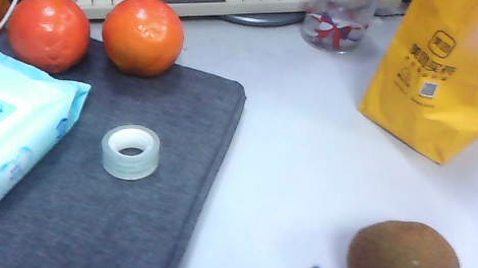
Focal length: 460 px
When pixel columns are numbered from the right, which object has the smaller column index, the tape roll or the kiwifruit?
the kiwifruit
If objects are stored in an array ordered by image column, with index 0 at the left, which gets the last index: the tape roll or the kiwifruit?
the kiwifruit
